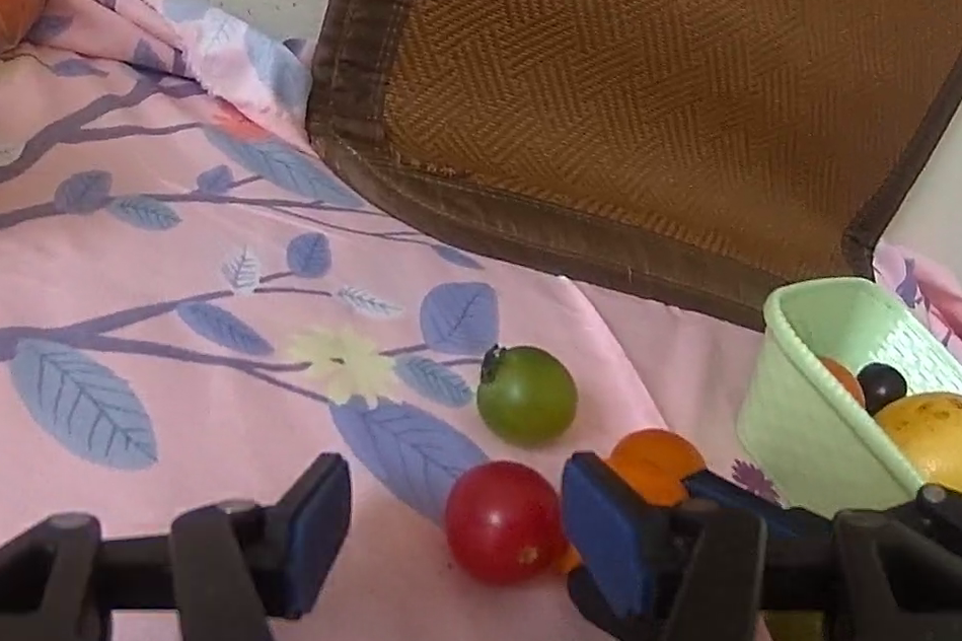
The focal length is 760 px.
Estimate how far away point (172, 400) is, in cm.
17.4
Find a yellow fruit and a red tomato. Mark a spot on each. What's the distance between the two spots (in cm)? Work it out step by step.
Yellow fruit: pixel (947, 437), depth ≈ 24.6 cm
Red tomato: pixel (502, 515), depth ≈ 16.7 cm
Difference across the image ≈ 17.8 cm
Depth difference = 24.6 - 16.7 = 7.9 cm
Total distance = sqrt(difference across the image^2 + depth difference^2) = sqrt(17.8^2 + 7.9^2) = 19.5 cm
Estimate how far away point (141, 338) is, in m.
0.184
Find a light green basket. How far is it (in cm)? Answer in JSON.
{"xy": [829, 459], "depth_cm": 24.4}
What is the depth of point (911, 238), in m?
0.521
